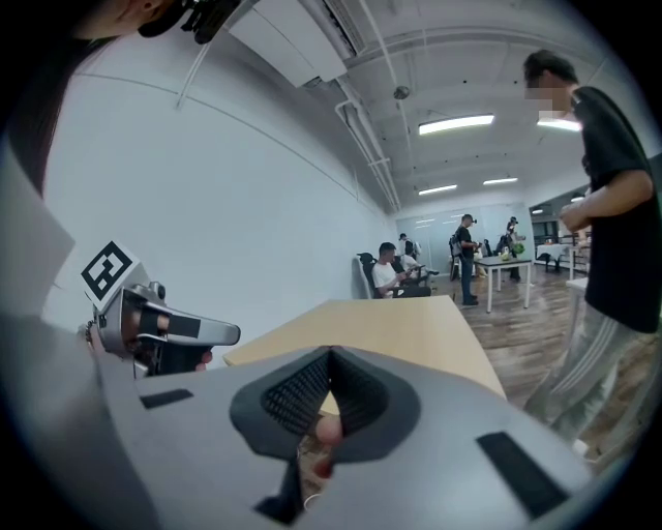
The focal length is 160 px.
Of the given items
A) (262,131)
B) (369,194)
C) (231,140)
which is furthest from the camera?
(369,194)

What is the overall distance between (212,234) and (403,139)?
13.980 ft

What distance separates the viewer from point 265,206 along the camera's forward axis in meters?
0.94

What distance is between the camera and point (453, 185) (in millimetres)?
3689

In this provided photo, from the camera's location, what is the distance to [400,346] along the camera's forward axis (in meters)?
0.54

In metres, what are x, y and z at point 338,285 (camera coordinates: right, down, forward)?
(0.075, 0.176, 1.656)

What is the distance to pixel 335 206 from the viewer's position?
5.968 ft

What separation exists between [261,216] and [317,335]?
2.545ft

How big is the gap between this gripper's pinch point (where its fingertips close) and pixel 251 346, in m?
0.76

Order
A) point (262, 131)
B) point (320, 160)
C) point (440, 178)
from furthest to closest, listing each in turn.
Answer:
1. point (440, 178)
2. point (320, 160)
3. point (262, 131)

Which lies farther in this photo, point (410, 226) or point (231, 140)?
point (410, 226)

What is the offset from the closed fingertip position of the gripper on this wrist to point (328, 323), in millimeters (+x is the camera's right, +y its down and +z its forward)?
(-12, 266, 774)

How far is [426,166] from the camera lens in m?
3.97

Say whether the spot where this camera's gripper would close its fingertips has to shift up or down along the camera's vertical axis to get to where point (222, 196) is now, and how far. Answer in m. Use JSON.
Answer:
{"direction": "up", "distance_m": 0.442}

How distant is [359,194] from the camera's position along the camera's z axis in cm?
268.3

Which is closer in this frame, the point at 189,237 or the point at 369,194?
the point at 189,237

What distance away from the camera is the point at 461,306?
2.28 m

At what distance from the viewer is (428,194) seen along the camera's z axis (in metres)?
4.62

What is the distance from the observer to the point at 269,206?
0.97 metres

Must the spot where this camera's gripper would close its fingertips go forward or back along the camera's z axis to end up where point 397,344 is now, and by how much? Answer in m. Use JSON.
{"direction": "forward", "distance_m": 0.446}

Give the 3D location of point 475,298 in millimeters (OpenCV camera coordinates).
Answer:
(2640, 548, 2239)

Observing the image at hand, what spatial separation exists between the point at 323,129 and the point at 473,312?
363.2cm

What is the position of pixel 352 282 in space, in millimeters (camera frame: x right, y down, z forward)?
(262, 170, 1972)

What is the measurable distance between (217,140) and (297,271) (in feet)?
3.32

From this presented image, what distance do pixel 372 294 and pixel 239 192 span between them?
7.999ft

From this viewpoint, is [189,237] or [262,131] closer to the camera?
[189,237]

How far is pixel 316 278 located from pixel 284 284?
14.08 inches
